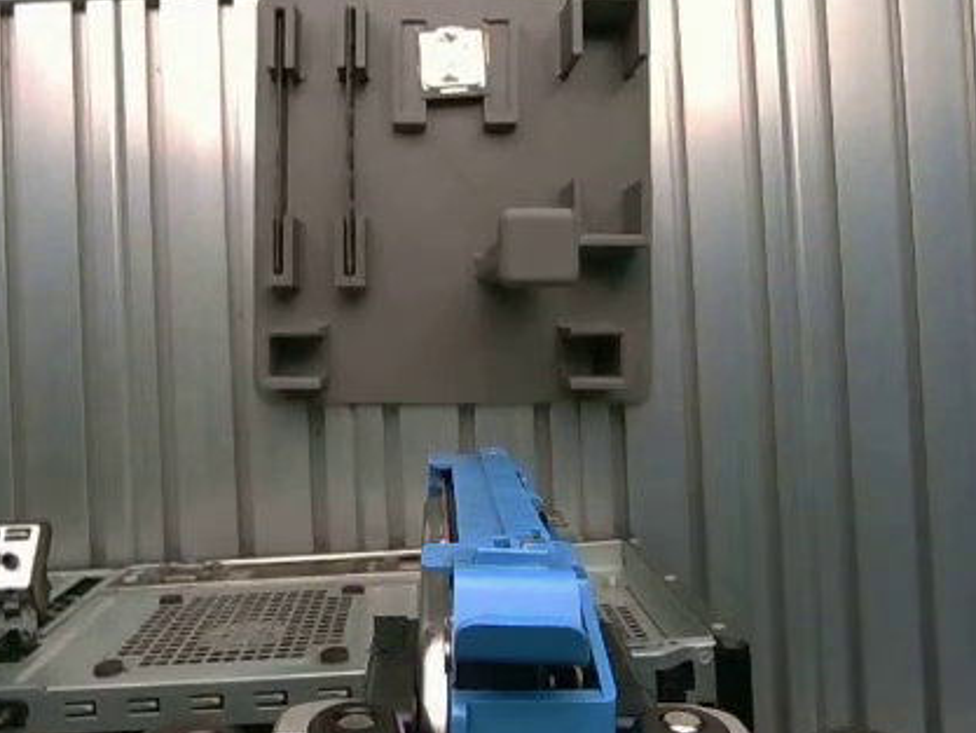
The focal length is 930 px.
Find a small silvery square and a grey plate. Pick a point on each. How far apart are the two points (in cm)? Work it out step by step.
Small silvery square: at (455, 59), depth ≈ 47.6 cm
Grey plate: at (455, 265), depth ≈ 48.5 cm
Gap across the image ≈ 10.5 cm
Depth gap = 48.5 - 47.6 = 0.9 cm
Total distance = sqrt(gap across the image^2 + depth gap^2) = sqrt(10.5^2 + 0.9^2) = 10.5 cm
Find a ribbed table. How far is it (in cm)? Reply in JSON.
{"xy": [841, 314], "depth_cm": 48.9}
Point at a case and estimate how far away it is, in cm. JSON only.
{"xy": [258, 631], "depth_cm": 36.8}
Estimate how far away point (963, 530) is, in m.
0.483
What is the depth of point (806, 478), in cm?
48.6
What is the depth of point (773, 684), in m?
0.482
